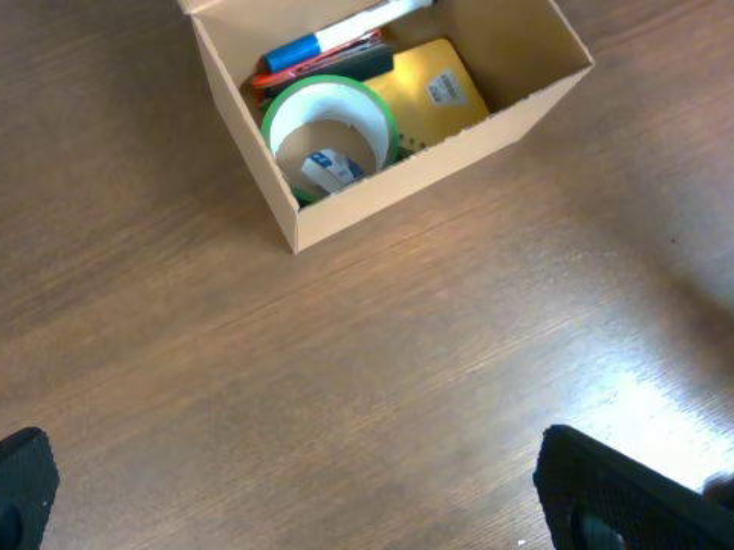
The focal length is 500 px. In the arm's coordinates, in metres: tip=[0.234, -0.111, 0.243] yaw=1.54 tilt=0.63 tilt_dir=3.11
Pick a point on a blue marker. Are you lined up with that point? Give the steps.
Blue marker: pixel (326, 38)
Going straight down, the gripper lands at: (297, 389)
Gap right in the image ≈ 0.017 m
Gap up in the image ≈ 0.243 m
Image right, in the arm's axes = (cos(yaw), sin(yaw)) = (cos(1.54), sin(1.54)) = (0.031, 1.000)
Image up, in the arm's axes = (-sin(yaw), cos(yaw)) = (-1.000, 0.031)
Move = gap right · image right + gap up · image up = 0.017 · (0.031, 1.000) + 0.243 · (-1.000, 0.031) = (-0.242, 0.025) m
Goal = tip + move = (0.234, -0.111) + (-0.242, 0.025) = (-0.008, -0.086) m
Distance to move = √((-0.242)² + 0.025²) = 0.243 m
Lined up (within 0.02 m)? 0.243 ≥ 0.02, so no
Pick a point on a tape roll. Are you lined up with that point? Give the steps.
Tape roll: pixel (323, 98)
Going straight down, the gripper lands at: (297, 389)
Gap right in the image ≈ 0.015 m
Gap up in the image ≈ 0.200 m
Image right, in the arm's axes = (cos(yaw), sin(yaw)) = (cos(1.54), sin(1.54)) = (0.031, 1.000)
Image up, in the arm's axes = (-sin(yaw), cos(yaw)) = (-1.000, 0.031)
Move = gap right · image right + gap up · image up = 0.015 · (0.031, 1.000) + 0.200 · (-1.000, 0.031) = (-0.200, 0.021) m
Goal = tip + move = (0.234, -0.111) + (-0.200, 0.021) = (0.034, -0.090) m
Distance to move = √((-0.200)² + 0.021²) = 0.201 m
Lined up (within 0.02 m)? 0.201 ≥ 0.02, so no
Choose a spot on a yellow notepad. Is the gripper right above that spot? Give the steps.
Yellow notepad: pixel (428, 92)
Going straight down, the gripper lands at: (297, 389)
Gap right in the image ≈ 0.092 m
Gap up in the image ≈ 0.213 m
Image right, in the arm's axes = (cos(yaw), sin(yaw)) = (cos(1.54), sin(1.54)) = (0.031, 1.000)
Image up, in the arm's axes = (-sin(yaw), cos(yaw)) = (-1.000, 0.031)
Move = gap right · image right + gap up · image up = 0.092 · (0.031, 1.000) + 0.213 · (-1.000, 0.031) = (-0.210, 0.099) m
Goal = tip + move = (0.234, -0.111) + (-0.210, 0.099) = (0.024, -0.012) m
Distance to move = √((-0.210)² + 0.099²) = 0.232 m
Lined up (within 0.02 m)? 0.232 ≥ 0.02, so no
